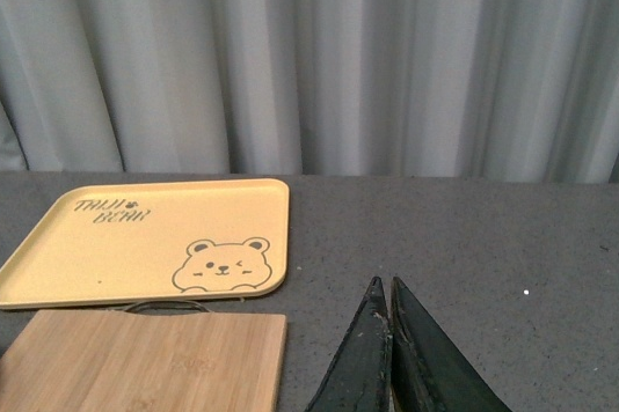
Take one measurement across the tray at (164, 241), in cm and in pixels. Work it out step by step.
Physical size ≈ 31.2 cm
Edges: (16, 249), (286, 235)
Apparent size = √((286 − 16)² + (249 − 235)²) = 270 px
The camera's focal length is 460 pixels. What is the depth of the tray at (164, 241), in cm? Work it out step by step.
Distance from the camera = focal length × physical size / apparent size = 460 × 31.2 / 270 = 53.2 cm
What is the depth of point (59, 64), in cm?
60.4
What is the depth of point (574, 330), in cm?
43.2
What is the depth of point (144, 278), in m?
0.496
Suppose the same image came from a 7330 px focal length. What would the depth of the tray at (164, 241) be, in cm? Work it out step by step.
Distance from the camera = focal length × physical size / apparent size = 7330 × 31.2 / 270 = 847.0 cm
